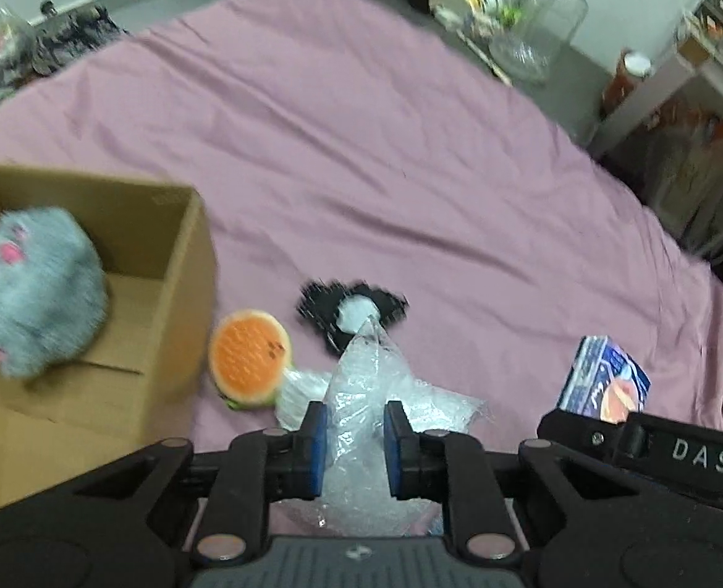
I'd like to know which is nearer the camera: the pink bedsheet at pixel (424,150) or the open brown cardboard box at pixel (177,323).

open brown cardboard box

Depth of the surface at (696,162) from the viewer, in centimeters? Number only.

68.5

At what distance from the camera does the surface at (34,444) appear, in centimeters? Number only.

21.8

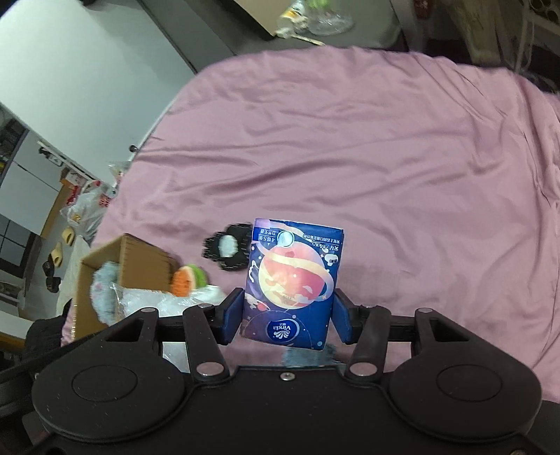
I'd like to know which is nearer the camera: the surface at (369,168) or the orange ringed planet at pixel (292,280).

orange ringed planet at pixel (292,280)

Depth of the surface at (286,300) from the viewer, in centimeters? Number only.

12.6

At what distance from the camera does the surface at (214,187) appear, in centimeters? Number only.

37.0

